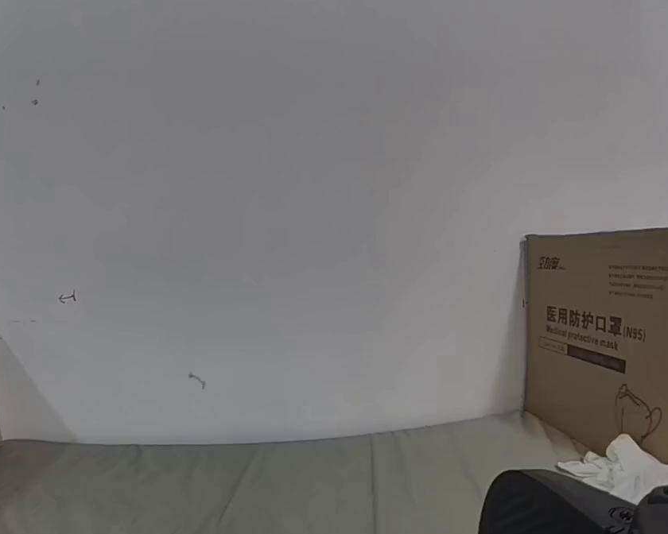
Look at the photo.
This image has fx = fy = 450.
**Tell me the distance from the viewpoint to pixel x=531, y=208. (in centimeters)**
126.0

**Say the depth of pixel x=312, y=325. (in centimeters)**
114.3

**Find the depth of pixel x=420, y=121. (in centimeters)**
118.8

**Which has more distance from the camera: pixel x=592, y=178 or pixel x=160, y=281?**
pixel x=592, y=178

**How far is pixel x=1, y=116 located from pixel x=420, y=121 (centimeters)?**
116.5

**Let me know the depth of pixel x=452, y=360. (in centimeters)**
122.2

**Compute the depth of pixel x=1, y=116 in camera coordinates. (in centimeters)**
96.2

